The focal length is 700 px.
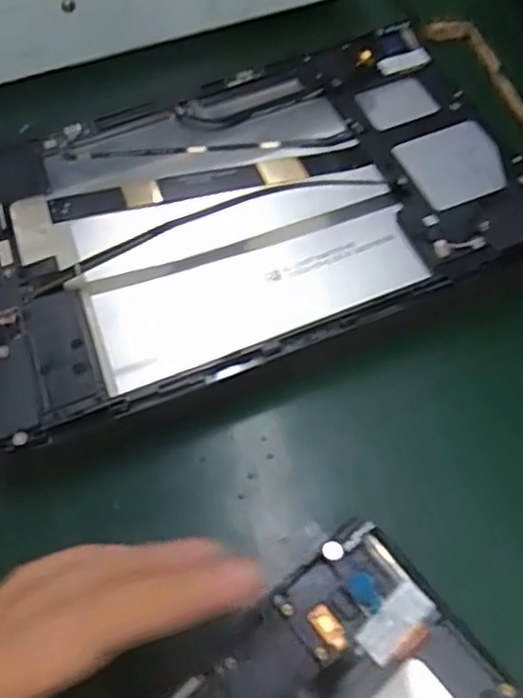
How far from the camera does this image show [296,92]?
1.087 ft

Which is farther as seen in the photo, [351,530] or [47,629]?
[351,530]

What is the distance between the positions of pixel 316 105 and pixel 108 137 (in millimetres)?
101

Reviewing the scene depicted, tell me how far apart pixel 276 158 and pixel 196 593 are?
0.186 metres

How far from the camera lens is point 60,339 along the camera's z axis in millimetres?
268

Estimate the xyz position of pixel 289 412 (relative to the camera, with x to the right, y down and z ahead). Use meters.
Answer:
(0.010, 0.022, 0.273)

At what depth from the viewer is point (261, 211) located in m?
0.301

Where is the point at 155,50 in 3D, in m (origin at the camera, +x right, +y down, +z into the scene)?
(-0.060, -0.169, 0.376)

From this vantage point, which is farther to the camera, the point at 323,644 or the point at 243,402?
the point at 243,402

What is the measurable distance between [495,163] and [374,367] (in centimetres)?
11.0

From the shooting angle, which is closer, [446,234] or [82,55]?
[446,234]

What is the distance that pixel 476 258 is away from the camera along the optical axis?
0.277m

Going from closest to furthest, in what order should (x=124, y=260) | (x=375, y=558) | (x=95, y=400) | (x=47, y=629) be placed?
1. (x=47, y=629)
2. (x=375, y=558)
3. (x=95, y=400)
4. (x=124, y=260)

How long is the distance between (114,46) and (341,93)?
135mm

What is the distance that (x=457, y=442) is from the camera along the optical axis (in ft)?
0.886

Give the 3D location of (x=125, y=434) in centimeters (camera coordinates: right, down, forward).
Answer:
(-5.0, 3.0, 26.5)

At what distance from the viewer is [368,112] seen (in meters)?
0.320

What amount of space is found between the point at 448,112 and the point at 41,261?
0.195 metres

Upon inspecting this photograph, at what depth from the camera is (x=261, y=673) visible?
0.709ft

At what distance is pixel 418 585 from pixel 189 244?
15.8cm

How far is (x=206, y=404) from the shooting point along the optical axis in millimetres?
267

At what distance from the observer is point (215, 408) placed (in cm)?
26.9

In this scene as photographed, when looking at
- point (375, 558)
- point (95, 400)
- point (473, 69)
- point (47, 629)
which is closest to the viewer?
point (47, 629)
